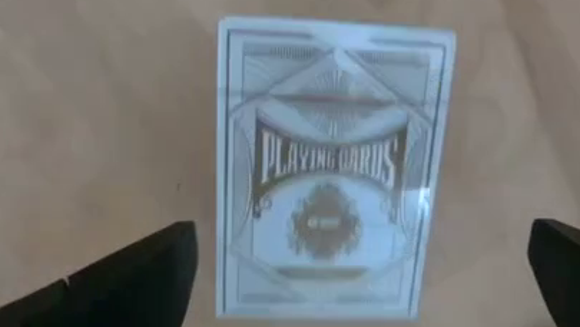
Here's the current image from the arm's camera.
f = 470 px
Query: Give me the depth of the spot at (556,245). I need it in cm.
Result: 9.2 cm.
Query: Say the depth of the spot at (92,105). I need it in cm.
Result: Its depth is about 14.7 cm.
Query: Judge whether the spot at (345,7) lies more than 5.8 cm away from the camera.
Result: yes
